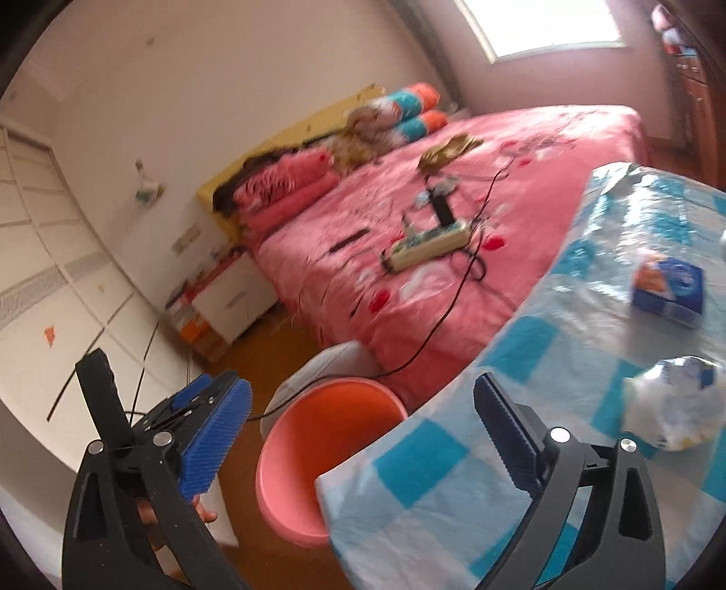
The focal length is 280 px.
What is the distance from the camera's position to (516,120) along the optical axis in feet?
3.624

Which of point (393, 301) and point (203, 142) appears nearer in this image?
point (393, 301)

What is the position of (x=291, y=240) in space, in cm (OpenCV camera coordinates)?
(-33.6, -27.0, 121.2)

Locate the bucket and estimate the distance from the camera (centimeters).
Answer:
(290, 454), 35.3 centimeters

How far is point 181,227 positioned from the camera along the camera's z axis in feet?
5.536

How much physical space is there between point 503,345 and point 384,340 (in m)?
0.281

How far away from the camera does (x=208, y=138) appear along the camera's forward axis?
5.240 feet

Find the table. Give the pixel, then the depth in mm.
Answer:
(567, 295), 188 mm

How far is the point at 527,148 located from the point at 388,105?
4.066 feet

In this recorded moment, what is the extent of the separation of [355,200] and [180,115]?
1.668m

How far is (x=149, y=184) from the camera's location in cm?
137.6

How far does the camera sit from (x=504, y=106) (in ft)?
6.629

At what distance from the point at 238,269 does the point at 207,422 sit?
175.7cm

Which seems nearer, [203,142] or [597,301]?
[597,301]

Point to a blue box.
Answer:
[671,290]

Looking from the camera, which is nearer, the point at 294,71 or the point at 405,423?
the point at 405,423

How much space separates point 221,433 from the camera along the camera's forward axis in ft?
0.268

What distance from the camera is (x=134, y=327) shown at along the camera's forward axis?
4.112 ft

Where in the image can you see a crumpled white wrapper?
(676, 408)

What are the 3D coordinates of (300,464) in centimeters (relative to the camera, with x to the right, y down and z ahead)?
(-9.8, 24.7, 36.4)

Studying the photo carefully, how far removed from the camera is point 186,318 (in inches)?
62.69
